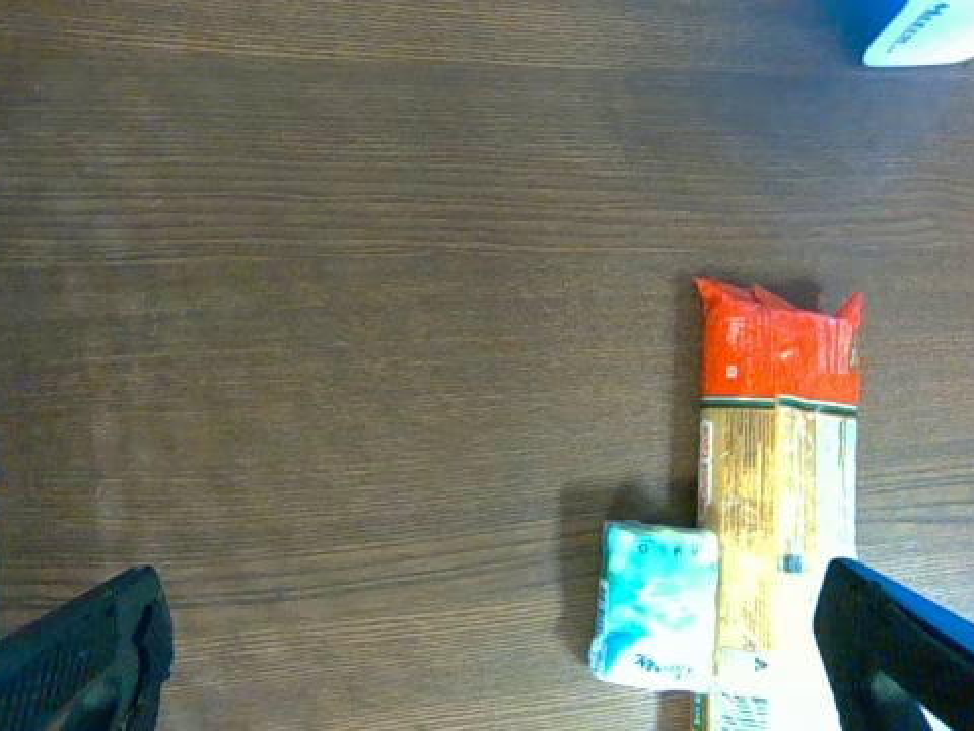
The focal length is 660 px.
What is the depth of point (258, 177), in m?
0.331
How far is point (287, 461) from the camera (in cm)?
31.8
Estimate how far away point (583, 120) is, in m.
0.366
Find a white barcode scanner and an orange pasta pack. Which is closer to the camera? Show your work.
White barcode scanner: at (938, 31), depth ≈ 37.3 cm
Orange pasta pack: at (782, 364), depth ≈ 33.2 cm
Comparison: 33.2 < 37.3
Closer: orange pasta pack
